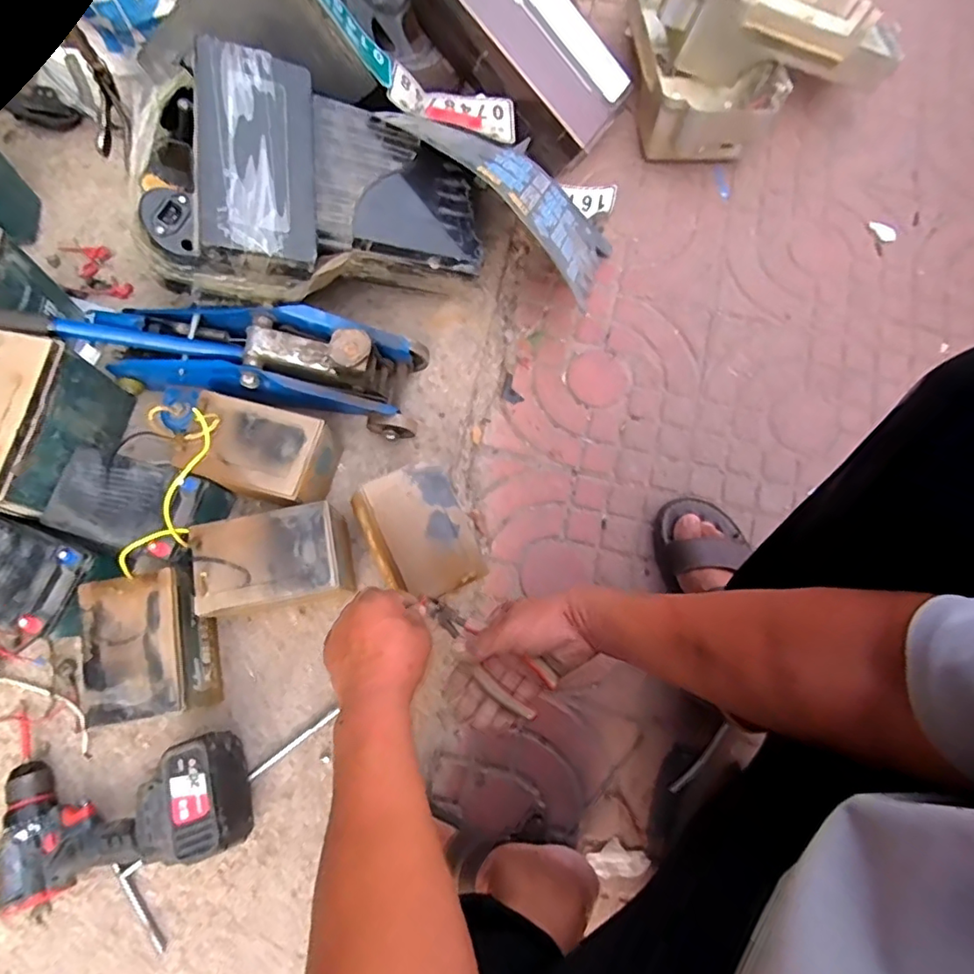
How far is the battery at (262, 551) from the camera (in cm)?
63.7
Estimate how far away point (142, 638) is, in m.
0.57
